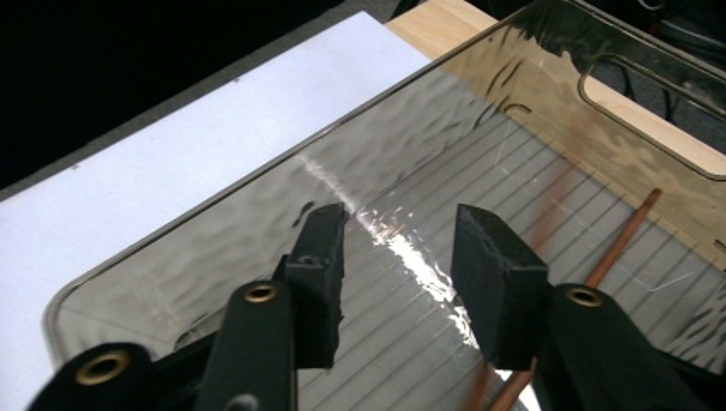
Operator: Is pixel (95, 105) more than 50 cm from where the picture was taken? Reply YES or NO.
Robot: YES
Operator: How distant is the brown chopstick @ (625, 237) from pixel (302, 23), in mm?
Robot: 1236 mm
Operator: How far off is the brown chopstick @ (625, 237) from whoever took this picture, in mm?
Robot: 195 mm
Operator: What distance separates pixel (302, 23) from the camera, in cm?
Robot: 121 cm
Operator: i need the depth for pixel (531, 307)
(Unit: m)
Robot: 0.07 m
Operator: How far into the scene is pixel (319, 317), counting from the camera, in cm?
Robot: 8 cm
